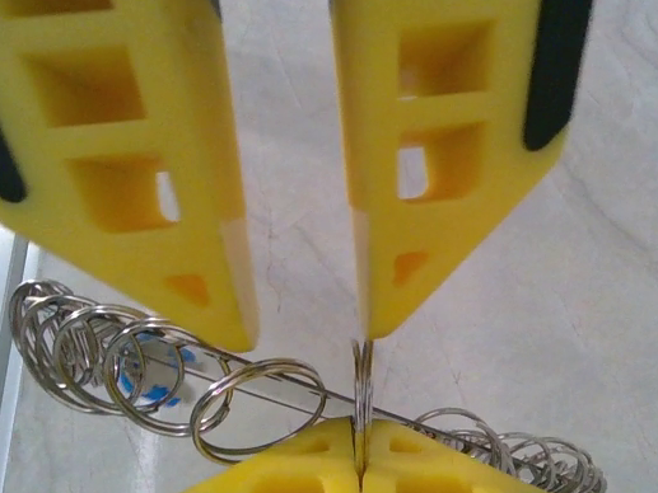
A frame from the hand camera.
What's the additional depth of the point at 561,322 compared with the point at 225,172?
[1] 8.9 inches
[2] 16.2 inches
[1]
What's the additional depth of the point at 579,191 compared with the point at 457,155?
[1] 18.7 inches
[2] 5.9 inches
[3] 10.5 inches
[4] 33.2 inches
[3]
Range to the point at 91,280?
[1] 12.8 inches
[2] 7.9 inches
[1]
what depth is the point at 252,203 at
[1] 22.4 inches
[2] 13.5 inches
[2]
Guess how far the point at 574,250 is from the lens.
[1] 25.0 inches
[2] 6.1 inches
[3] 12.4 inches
[3]
